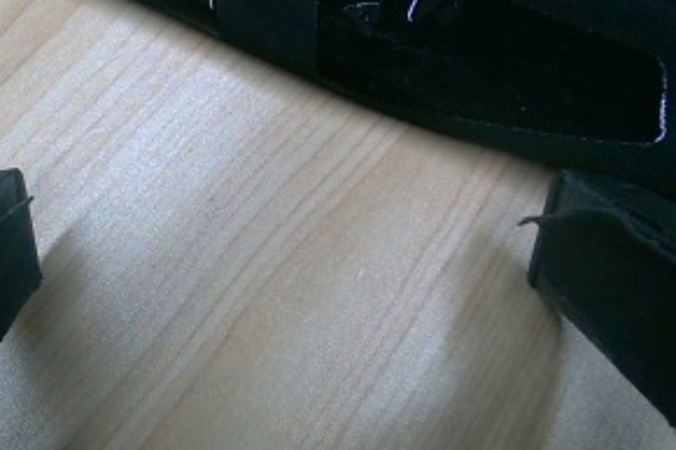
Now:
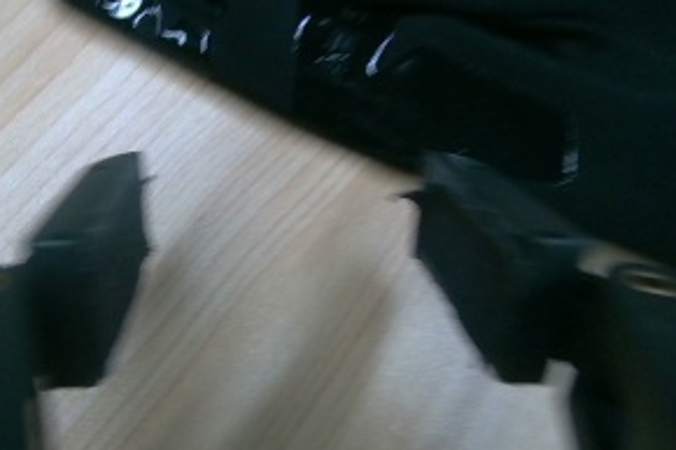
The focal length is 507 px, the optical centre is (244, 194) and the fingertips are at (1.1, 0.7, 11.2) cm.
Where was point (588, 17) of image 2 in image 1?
out of view
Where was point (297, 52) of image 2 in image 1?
[318, 1]
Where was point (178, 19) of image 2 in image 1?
out of view
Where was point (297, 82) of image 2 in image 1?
[320, 37]
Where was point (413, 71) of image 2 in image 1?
[460, 16]
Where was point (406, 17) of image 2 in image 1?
out of view
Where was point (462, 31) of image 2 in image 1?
out of view
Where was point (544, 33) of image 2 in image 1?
out of view
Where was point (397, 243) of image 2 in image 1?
[446, 222]
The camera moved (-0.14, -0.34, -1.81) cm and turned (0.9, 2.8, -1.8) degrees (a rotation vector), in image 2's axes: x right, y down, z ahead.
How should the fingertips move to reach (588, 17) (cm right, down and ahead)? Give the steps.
In image 1: out of view, so can't triangulate
Estimated depth ≈ 13.4 cm
Right of the camera ≈ 9.2 cm
Down from the camera ≈ -4.8 cm
Offset = (right, down, depth) - fingertips = (9.2, -4.8, 13.4) - (1.1, 0.7, 11.2) = (8.1, -5.5, 2.2) cm
Between the fingers? no
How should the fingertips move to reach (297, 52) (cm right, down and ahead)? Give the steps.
In image 1: (318, 1)
Lens distortion: small
Without the rotation = (318, 1) rotated by (-0.9, -2.8, 1.8) degrees = (298, 13)
Parallax in y = 13 - 52 = -39 px
Pixels from centre = 13 - 194 = -181 px
Depth = (focal length * move down - pixels from centre * move ahead) / parallax = (507 * (-0.34) - (-181) * (-1.81)) / (-39) = (-172.38 - 327.61) / (-39) = -499.99 / (-39) = 12.8 cm
Right of the camera = (x - centre x) * depth / focal length = (297 - 244) * 12.8 / 507 = 1.3 cm
Down from the camera = (y - centre y) * depth / focal length = (52 - 194) * 12.8 / 507 = -3.6 cm
Offset = (right, down, depth) - fingertips = (1.3, -3.6, 12.8) - (1.1, 0.7, 11.2) = (0.2, -4.3, 1.6) cm
Between the fingers? no
